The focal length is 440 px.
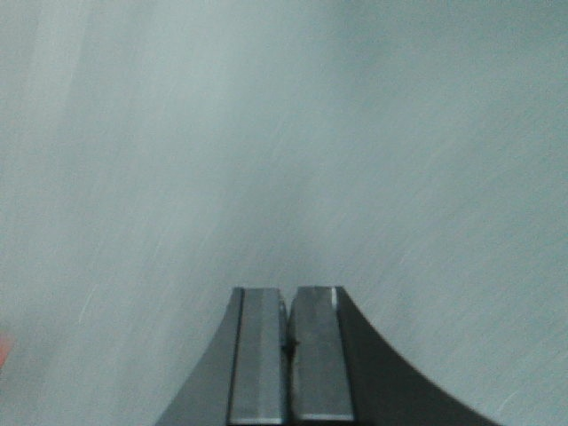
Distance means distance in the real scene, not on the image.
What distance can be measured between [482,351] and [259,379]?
0.781 ft

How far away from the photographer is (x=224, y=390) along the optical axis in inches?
3.05

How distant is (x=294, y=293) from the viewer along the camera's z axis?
1.012 feet

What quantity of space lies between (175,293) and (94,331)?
0.192ft

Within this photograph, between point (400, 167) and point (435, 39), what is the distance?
6.89 inches

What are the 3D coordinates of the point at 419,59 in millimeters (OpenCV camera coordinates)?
(134, -138, 439)

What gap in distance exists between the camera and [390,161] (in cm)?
36.8

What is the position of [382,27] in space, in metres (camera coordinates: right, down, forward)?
(0.105, -0.183, 0.474)

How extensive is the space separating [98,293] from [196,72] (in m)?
0.252

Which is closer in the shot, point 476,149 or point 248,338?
point 248,338

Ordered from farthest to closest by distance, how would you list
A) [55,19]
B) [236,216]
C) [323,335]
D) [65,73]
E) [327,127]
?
1. [55,19]
2. [65,73]
3. [327,127]
4. [236,216]
5. [323,335]

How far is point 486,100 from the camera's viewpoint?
1.303ft

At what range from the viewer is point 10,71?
1.647 feet

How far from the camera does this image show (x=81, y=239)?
1.152 feet

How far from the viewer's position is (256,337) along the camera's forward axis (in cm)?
9.2

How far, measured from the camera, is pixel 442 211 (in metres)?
0.333

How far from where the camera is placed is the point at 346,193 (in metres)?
0.354

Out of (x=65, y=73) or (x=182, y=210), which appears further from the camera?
(x=65, y=73)

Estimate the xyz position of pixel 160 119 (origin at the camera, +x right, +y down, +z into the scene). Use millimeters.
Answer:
(-121, -77, 428)

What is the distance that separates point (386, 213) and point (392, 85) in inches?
5.85

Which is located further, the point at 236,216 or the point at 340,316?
the point at 236,216

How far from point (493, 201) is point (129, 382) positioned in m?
0.286

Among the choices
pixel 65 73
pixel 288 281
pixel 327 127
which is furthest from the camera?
pixel 65 73
